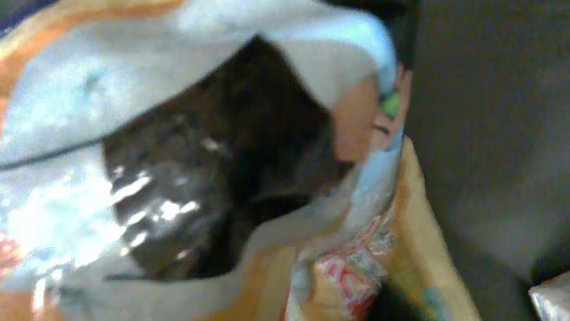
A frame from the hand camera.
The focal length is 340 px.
From this vantage point, how far off is the point at (518, 71)? Reply in plain English.
It's 9.1 centimeters away.
What's the z-distance of the point at (489, 200) from the camera? Reply in plain English.
Around 9.7 centimeters.
For this image, determine the depth of the point at (431, 242). Reply in plain English.
10.0 centimeters or so.
Straight-line distance, the point at (498, 216) to the point at (489, 200)? Reply in plain English.
About 0.6 centimeters.
Checking: how far is the point at (498, 216) from my camera right now? Reply in plain English.
Approximately 9.8 centimeters.
